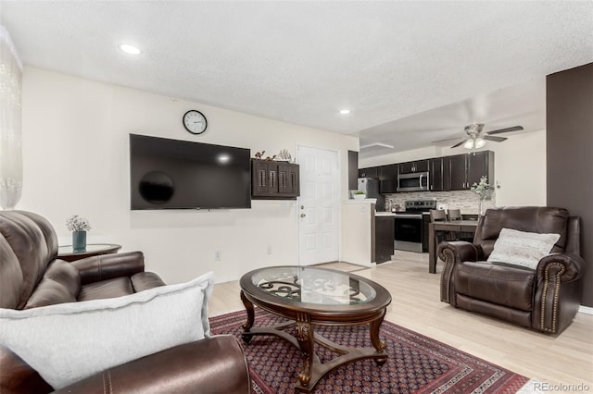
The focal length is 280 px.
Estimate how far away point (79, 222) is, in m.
2.533
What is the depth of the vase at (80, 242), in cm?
249.6
